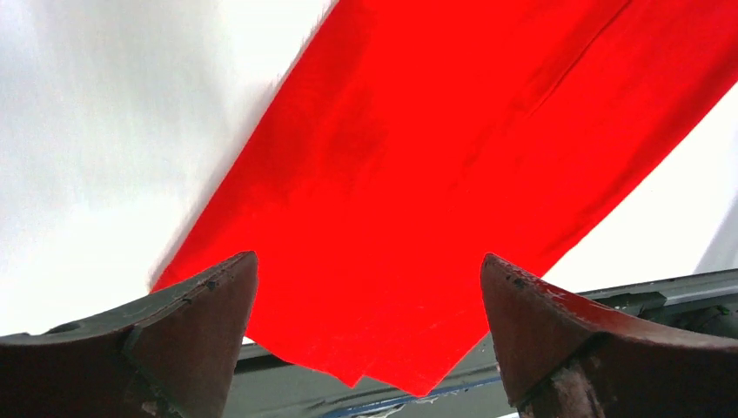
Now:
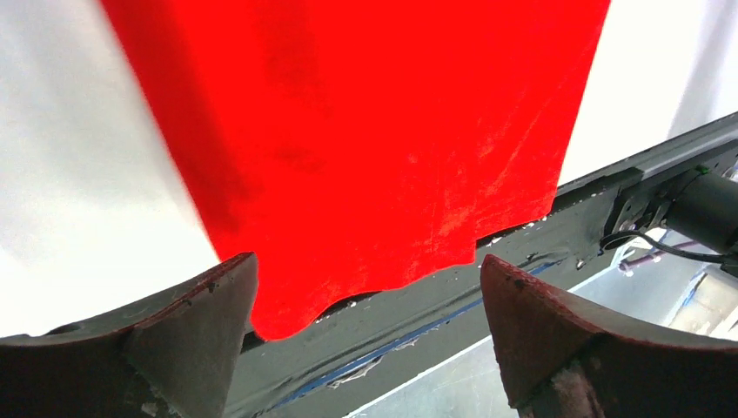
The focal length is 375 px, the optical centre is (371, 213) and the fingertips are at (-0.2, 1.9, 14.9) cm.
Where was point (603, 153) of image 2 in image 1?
[629, 273]
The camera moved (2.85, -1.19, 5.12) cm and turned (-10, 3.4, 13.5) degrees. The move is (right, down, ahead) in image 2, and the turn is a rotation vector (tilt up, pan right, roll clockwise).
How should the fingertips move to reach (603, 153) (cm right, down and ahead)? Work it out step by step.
Match in image 1: (629, 273)
Lens distortion: small
Corrected for the turn = (629, 273) rotated by (10, -3.4, -13.5) degrees = (597, 150)
Disparity in x = 597 - 603 = -6 px, too small to triangulate
Estimated depth: about 28.4 cm
Right of the camera: about 17.8 cm
Down from the camera: about -4.5 cm
From the fingertips = (right, down, depth) - fingertips = (17.8, -4.5, 28.4) - (-0.2, 1.9, 14.9) = (18.0, -6.4, 13.5) cm
Between the fingers? no
